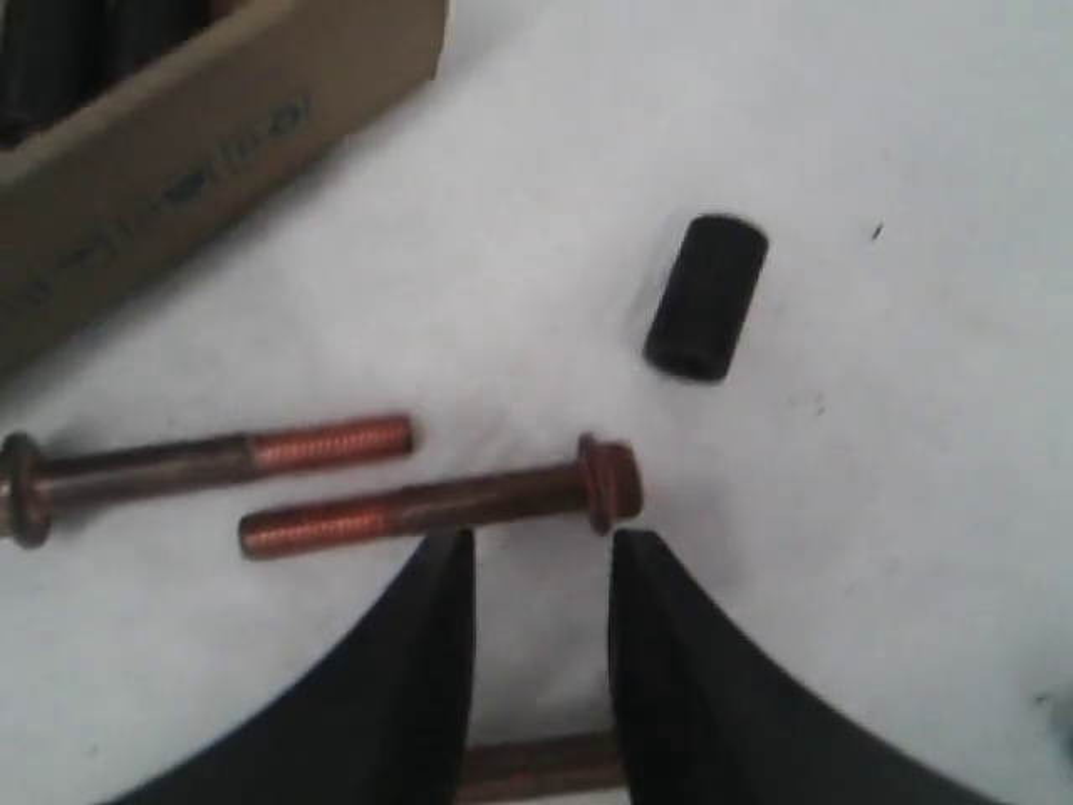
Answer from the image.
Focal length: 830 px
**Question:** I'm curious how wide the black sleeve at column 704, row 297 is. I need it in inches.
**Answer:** 0.7 in.

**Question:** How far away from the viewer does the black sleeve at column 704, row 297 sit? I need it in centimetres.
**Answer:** 16.7 cm.

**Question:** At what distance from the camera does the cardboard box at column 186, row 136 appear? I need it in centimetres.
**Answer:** 13.4 cm.

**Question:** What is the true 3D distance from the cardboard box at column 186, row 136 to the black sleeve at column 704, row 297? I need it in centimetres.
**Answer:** 9.9 cm.

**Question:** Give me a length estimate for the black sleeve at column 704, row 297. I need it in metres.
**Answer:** 0.035 m.

